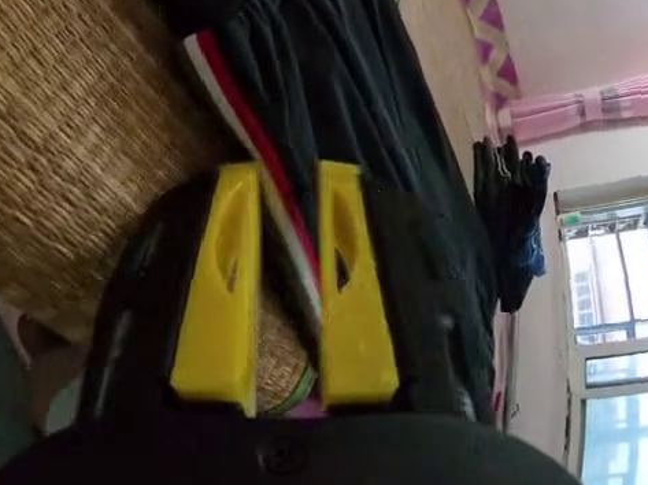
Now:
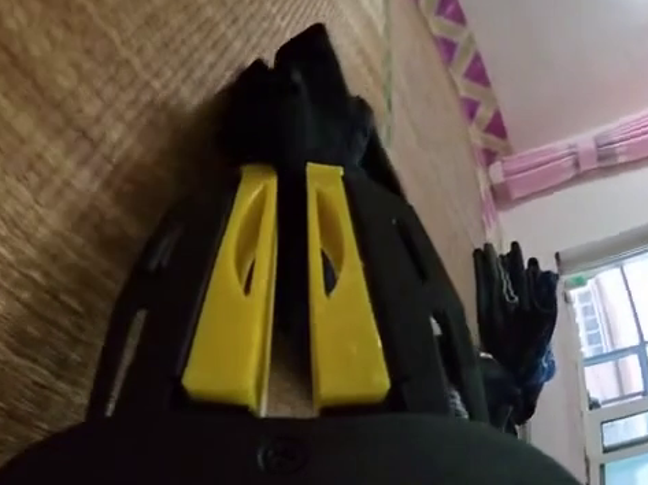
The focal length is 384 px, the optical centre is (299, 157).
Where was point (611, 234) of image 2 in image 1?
[610, 181]
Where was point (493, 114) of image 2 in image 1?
[505, 58]
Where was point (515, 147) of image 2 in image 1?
[525, 92]
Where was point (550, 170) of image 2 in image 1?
[556, 116]
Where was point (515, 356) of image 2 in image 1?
[506, 235]
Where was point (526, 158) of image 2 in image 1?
[534, 102]
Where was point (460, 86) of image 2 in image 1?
[476, 28]
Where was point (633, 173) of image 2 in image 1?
[636, 129]
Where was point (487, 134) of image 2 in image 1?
[498, 78]
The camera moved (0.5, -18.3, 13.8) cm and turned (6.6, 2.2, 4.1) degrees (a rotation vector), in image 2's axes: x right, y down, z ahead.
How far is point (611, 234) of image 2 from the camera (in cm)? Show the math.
In image 1: (610, 181)
Lens distortion: too large to triangulate
Depth ≈ 152.0 cm
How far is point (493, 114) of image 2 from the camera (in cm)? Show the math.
In image 1: (505, 58)
Lens distortion: too large to triangulate
Depth ≈ 207.6 cm
